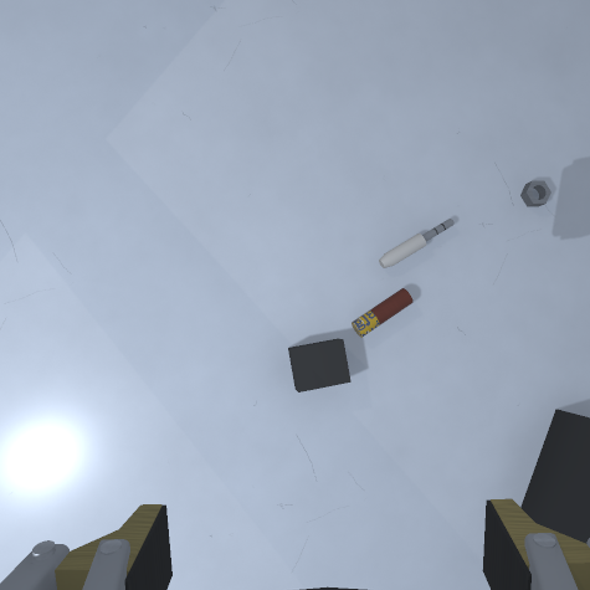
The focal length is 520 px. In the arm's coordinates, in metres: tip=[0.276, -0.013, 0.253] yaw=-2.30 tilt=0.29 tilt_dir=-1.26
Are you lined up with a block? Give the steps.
Block: pixel (319, 365)
Spot straight below the gripper: (271, 399)
Gap right in the picture ≈ 0.035 m
Gap up in the picture ≈ 0.027 m
Picture right, in the arm's axes = (cos(yaw), sin(yaw)) = (cos(-2.30), sin(-2.30)) = (-0.666, -0.746)
Picture up, in the arm's axes = (-sin(yaw), cos(yaw)) = (0.746, -0.666)
Move = gap right × picture right + gap up × picture up = 0.035 × (-0.666, -0.746) + 0.027 × (0.746, -0.666) = (-0.003, -0.044) m
Target = tip + move = (0.276, -0.013) + (-0.003, -0.044) = (0.273, -0.057) m
Length of the move = √((-0.003)² + (-0.044)²) = 0.044 m
Lined up (within 0.02 m)? 0.044 ≥ 0.02, so no
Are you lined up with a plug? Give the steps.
Plug: pixel (411, 245)
Spot straight below the gripper: (271, 399)
Gap right in the picture ≈ 0.112 m
Gap up in the picture ≈ 0.118 m
Picture right, in the arm's axes = (cos(yaw), sin(yaw)) = (cos(-2.30), sin(-2.30)) = (-0.666, -0.746)
Picture up, in the arm's axes = (-sin(yaw), cos(yaw)) = (0.746, -0.666)
Move = gap right × picture right + gap up × picture up = 0.112 × (-0.666, -0.746) + 0.118 × (0.746, -0.666) = (0.013, -0.162) m
Target = tip + move = (0.276, -0.013) + (0.013, -0.162) = (0.289, -0.175) m
Length of the move = √(0.013² + (-0.162)²) = 0.163 m
Lined up (within 0.02 m)? 0.163 ≥ 0.02, so no
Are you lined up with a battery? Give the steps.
Battery: pixel (381, 312)
Spot straight below the gripper: (271, 399)
Gap right in the picture ≈ 0.085 m
Gap up in the picture ≈ 0.065 m
Picture right, in the arm's axes = (cos(yaw), sin(yaw)) = (cos(-2.30), sin(-2.30)) = (-0.666, -0.746)
Picture up, in the arm's axes = (-sin(yaw), cos(yaw)) = (0.746, -0.666)
Move = gap right × picture right + gap up × picture up = 0.085 × (-0.666, -0.746) + 0.065 × (0.746, -0.666) = (-0.008, -0.107) m
Target = tip + move = (0.276, -0.013) + (-0.008, -0.107) = (0.268, -0.120) m
Length of the move = √((-0.008)² + (-0.107)²) = 0.107 m
Lined up (within 0.02 m)? 0.107 ≥ 0.02, so no
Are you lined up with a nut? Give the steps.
Nut: pixel (542, 191)
Spot straight below the gripper: (271, 399)
Gap right in the picture ≈ 0.229 m
Gap up in the picture ≈ 0.164 m
Picture right, in the arm's axes = (cos(yaw), sin(yaw)) = (cos(-2.30), sin(-2.30)) = (-0.666, -0.746)
Picture up, in the arm's axes = (-sin(yaw), cos(yaw)) = (0.746, -0.666)
Move = gap right × picture right + gap up × picture up = 0.229 × (-0.666, -0.746) + 0.164 × (0.746, -0.666) = (-0.030, -0.280) m
Target = tip + move = (0.276, -0.013) + (-0.030, -0.280) = (0.246, -0.293) m
Length of the move = √((-0.030)² + (-0.280)²) = 0.282 m
Lined up (within 0.02 m)? 0.282 ≥ 0.02, so no
